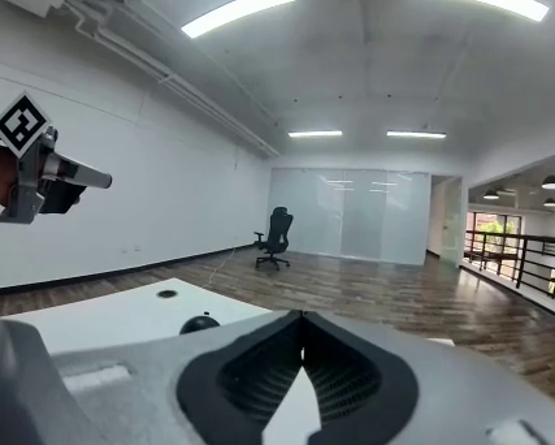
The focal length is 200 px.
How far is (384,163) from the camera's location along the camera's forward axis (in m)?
3.883

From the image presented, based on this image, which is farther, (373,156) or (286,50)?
(373,156)

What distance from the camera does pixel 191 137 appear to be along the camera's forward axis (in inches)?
117.32

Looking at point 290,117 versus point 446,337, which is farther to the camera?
point 290,117

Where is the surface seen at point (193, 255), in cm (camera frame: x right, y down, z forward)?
(-148.8, 57.9, 335.4)

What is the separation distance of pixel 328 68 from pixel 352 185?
8.125 feet

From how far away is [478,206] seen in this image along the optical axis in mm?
3411

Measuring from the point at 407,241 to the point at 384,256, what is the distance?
0.626 metres

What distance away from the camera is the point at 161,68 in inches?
70.35

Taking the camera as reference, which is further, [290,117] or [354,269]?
[290,117]

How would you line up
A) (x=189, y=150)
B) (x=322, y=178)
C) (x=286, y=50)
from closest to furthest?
1. (x=286, y=50)
2. (x=189, y=150)
3. (x=322, y=178)

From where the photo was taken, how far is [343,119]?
3866 mm

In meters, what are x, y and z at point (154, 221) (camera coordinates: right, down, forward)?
(-1.777, -0.004, 2.642)

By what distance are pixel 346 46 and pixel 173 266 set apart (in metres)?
4.130

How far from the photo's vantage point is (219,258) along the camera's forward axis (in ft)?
12.080

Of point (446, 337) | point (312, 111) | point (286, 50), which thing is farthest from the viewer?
point (312, 111)

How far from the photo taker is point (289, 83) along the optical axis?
3124 millimetres

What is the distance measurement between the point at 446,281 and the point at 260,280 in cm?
299.5

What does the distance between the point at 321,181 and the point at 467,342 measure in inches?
157.90

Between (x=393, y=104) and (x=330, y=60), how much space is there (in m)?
1.595

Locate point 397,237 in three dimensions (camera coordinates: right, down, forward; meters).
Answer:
(2.595, 0.339, 3.798)

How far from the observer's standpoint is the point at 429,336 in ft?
4.019

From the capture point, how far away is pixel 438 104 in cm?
263.6
